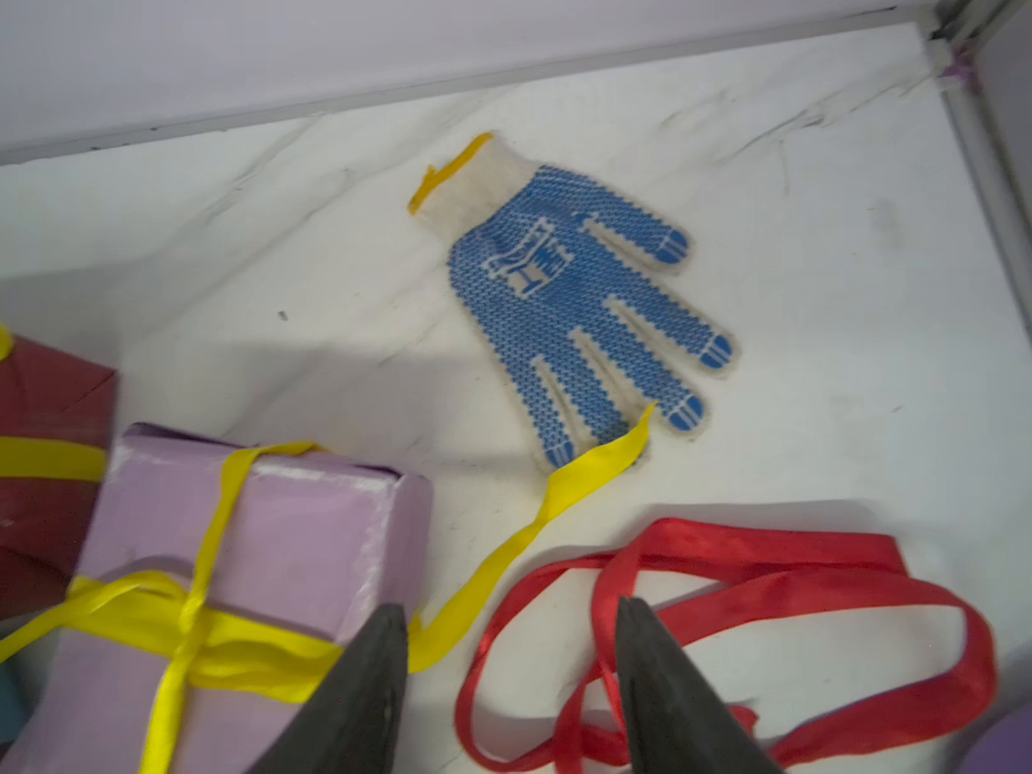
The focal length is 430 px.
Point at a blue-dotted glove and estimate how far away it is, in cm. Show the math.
Location: (571, 296)
Edges: (505, 143), (647, 405)
Span in the image = √((647 − 505)² + (405 − 143)²) = 298 px
Actual span ≈ 18.7 cm
Depth = focal length × actual span ÷ span in the image = 430 × 18.7 ÷ 298 = 27.0 cm
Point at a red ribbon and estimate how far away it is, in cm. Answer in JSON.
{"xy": [765, 591], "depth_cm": 21.6}
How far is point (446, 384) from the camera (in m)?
0.268
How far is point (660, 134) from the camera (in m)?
0.292
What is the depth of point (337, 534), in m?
0.177
